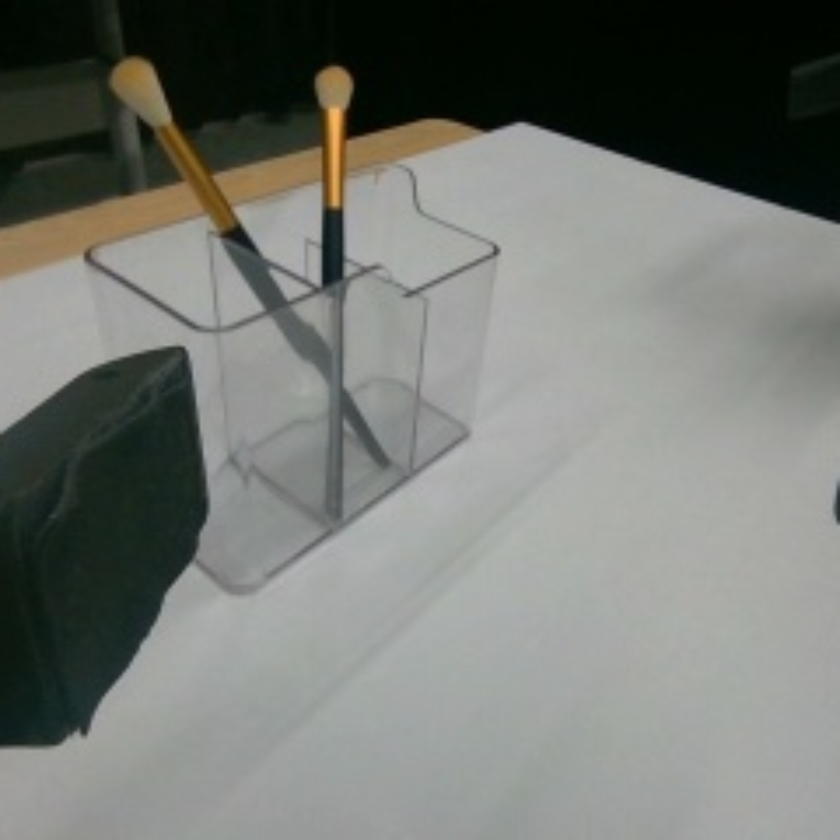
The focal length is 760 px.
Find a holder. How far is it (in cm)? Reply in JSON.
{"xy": [337, 369], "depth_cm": 23.0}
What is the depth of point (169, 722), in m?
0.210
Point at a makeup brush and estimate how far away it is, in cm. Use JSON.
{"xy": [131, 78], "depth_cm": 21.3}
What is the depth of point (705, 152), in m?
1.086
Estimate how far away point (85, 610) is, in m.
0.071
